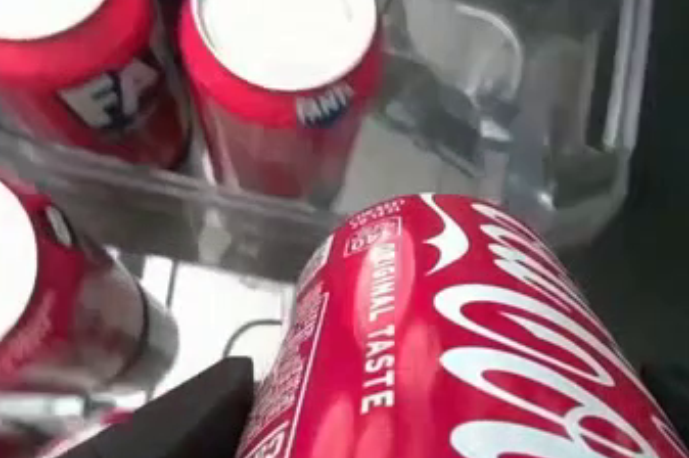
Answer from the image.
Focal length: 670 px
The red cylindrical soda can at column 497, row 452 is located 5 centimetres from the end effector's fingertips.
